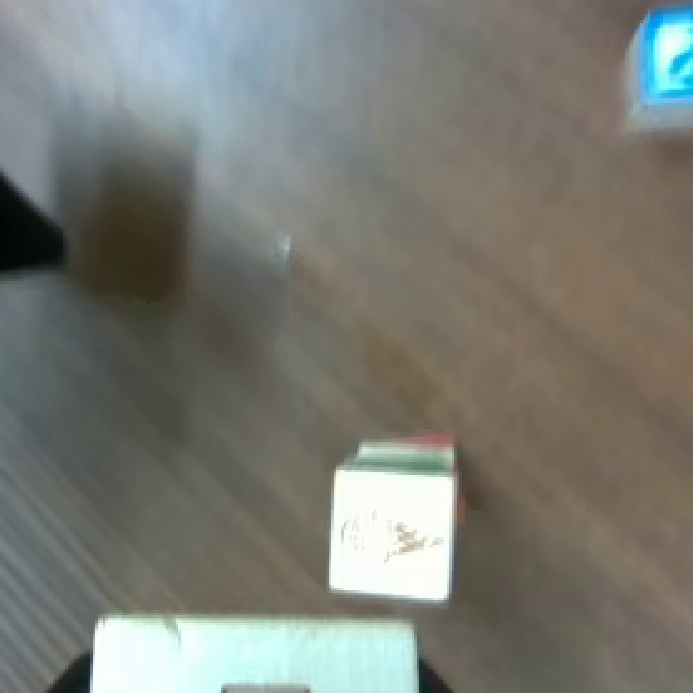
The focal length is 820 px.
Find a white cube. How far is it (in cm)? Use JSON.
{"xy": [691, 43], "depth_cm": 26.7}
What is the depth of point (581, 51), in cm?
30.5
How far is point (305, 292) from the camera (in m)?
0.328
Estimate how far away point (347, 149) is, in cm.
32.5
